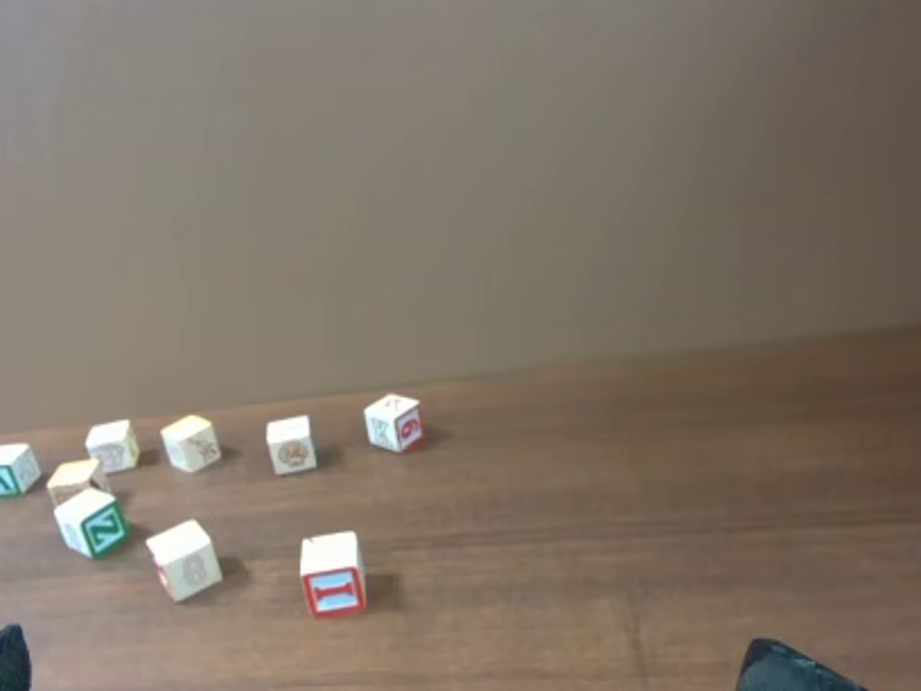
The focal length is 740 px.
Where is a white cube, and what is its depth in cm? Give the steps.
Position in the image: (181, 552)
Opposite edges: (171, 528), (199, 590)
Span in the image = √((199 - 171)² + (590 - 528)²) = 68 px
Real span ≈ 3.9 cm
Distance = focal length × real span / span in the image = 740 × 3.9 / 68 = 42.4 cm
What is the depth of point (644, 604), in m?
0.356
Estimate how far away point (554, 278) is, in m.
0.594
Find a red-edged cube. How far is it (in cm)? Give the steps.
Position in the image: (332, 567)
Opposite edges: (327, 537), (338, 615)
Span in the image = √((338 - 327)² + (615 - 537)²) = 79 px
Real span ≈ 4.1 cm
Distance = focal length × real span / span in the image = 740 × 4.1 / 79 = 38.4 cm
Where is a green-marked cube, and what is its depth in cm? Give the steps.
Position in the image: (91, 518)
Opposite edges: (77, 494), (107, 553)
Span in the image = √((107 - 77)² + (553 - 494)²) = 66 px
Real span ≈ 4.2 cm
Distance = focal length × real span / span in the image = 740 × 4.2 / 66 = 47.1 cm
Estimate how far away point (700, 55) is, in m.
0.516
